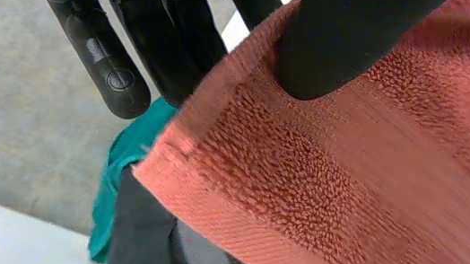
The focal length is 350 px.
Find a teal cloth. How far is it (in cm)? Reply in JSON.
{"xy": [130, 146], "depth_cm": 48.5}
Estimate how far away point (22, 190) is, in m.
0.637
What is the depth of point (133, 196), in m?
0.402
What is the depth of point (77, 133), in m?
0.655
